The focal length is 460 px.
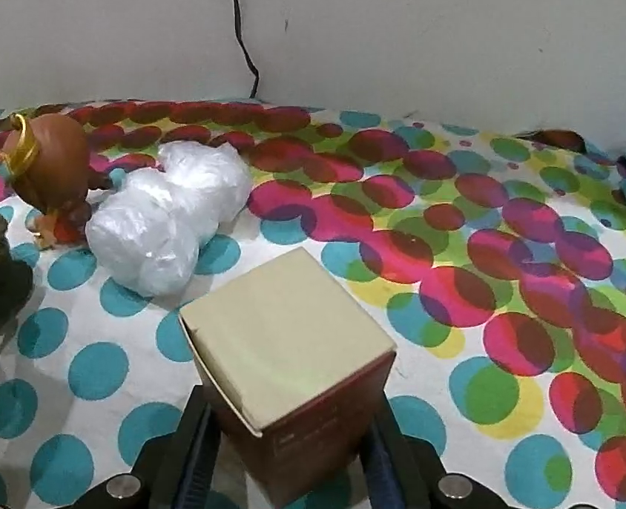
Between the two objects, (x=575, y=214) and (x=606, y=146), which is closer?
(x=575, y=214)

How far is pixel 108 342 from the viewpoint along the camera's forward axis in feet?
0.502

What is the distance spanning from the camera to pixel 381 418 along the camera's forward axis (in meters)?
0.097

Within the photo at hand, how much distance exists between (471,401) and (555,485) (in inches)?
1.58

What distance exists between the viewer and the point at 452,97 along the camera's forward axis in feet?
0.827

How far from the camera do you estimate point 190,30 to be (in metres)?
0.255

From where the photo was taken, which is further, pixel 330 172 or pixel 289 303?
pixel 330 172

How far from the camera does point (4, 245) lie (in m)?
0.151

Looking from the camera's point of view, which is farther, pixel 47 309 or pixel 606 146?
pixel 606 146

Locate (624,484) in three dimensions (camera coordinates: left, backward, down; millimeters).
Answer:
(-103, -109, 72)

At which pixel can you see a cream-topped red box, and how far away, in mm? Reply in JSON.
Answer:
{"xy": [292, 366], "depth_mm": 70}

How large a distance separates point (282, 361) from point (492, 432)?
9.1 centimetres

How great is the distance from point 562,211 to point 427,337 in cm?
10.9

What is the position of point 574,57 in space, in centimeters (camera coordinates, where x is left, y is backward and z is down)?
(-14.9, -21.3, -11.4)

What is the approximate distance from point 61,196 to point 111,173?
0.065 metres

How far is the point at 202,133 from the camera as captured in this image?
9.92 inches

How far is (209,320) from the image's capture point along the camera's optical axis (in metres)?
0.075

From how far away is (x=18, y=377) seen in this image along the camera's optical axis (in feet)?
0.462
